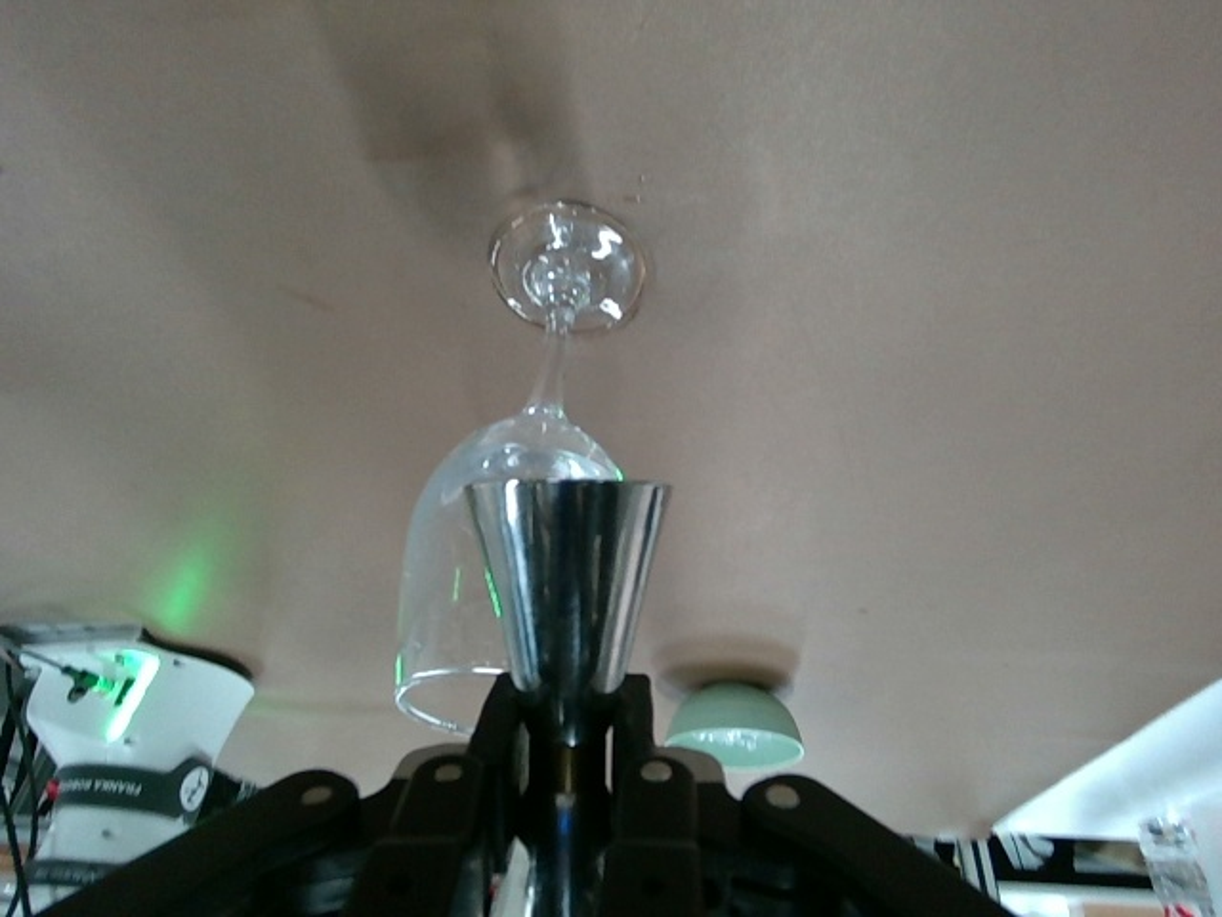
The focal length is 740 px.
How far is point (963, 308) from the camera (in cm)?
33.4
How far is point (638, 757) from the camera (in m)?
0.124
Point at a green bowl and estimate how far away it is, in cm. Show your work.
Position in the image: (732, 721)
Edges: (682, 705), (802, 750)
Size in pixels = sqrt((802 - 682)^2 + (750 - 705)^2) = 128 px
Actual size: about 12.0 cm
Depth = focal length * actual size / size in pixels = 740 * 12.0 / 128 = 69.4 cm
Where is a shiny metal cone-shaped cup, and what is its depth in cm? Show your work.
Position in the image: (566, 543)
Edges: (562, 742), (567, 482)
Size in pixels = sqrt((567 - 562)^2 + (742 - 482)^2) = 260 px
Actual size: about 4.8 cm
Depth = focal length * actual size / size in pixels = 740 * 4.8 / 260 = 13.7 cm
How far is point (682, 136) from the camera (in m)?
0.276
